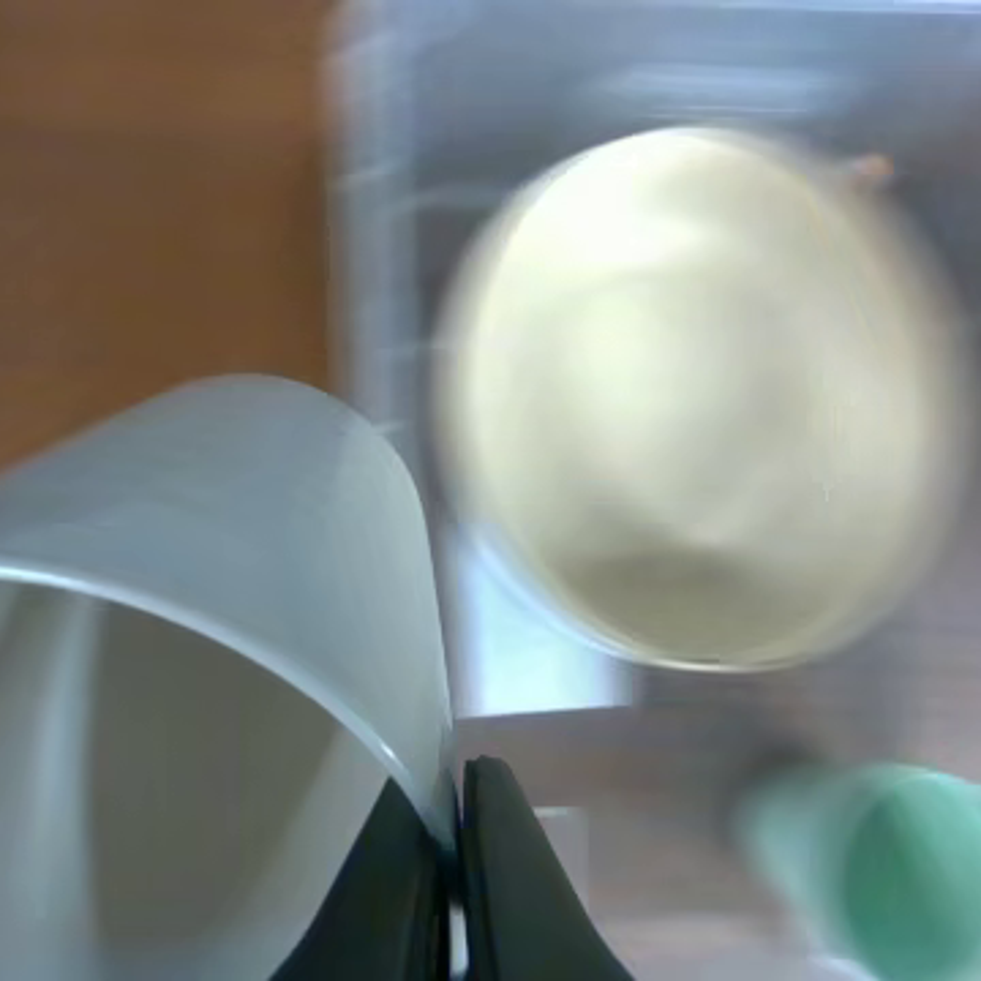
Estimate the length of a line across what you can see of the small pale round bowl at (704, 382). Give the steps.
Real size ≈ 20.3 cm
Opposite edges: (704, 129), (704, 668)
Size in the image = 668 - 129 = 539 px
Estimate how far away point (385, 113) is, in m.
0.410
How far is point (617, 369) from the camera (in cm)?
37.8
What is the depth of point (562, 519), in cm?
36.2
